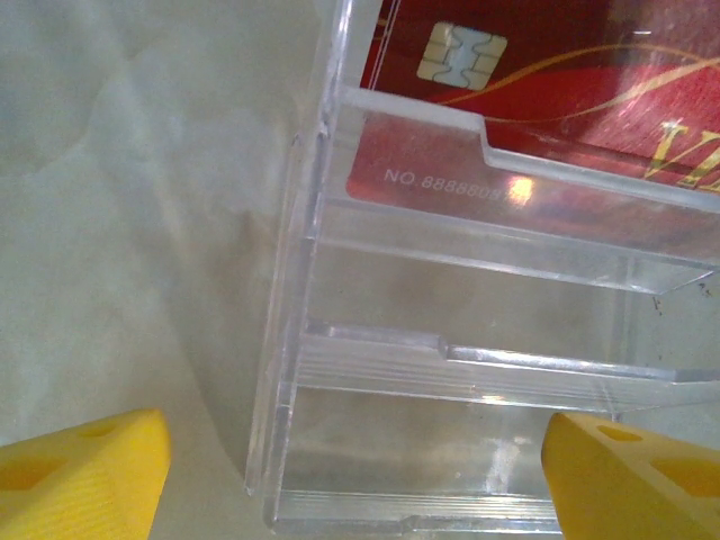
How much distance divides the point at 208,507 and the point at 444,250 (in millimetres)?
91

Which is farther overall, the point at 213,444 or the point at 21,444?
the point at 213,444

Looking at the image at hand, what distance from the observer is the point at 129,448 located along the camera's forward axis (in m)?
0.080

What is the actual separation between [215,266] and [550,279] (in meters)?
0.095

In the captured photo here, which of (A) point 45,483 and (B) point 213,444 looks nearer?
(A) point 45,483

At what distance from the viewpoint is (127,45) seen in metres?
0.109

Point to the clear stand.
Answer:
[450, 371]

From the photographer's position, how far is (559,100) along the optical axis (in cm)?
6.8

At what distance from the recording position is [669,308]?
0.138 meters

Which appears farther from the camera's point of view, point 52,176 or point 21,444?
point 52,176

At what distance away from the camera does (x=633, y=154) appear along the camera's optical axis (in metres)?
0.076

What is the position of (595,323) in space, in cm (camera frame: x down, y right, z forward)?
(1.5, 7.3, 13.3)

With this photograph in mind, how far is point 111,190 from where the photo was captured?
108mm

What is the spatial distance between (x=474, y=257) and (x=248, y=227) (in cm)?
6.3

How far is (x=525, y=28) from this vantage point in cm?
6.0

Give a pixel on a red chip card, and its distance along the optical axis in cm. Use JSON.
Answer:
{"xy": [585, 79], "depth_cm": 6.5}

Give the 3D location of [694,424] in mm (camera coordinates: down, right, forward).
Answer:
(48, 109, 139)

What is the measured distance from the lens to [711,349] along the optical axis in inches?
5.55

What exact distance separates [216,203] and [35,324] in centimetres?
5.1
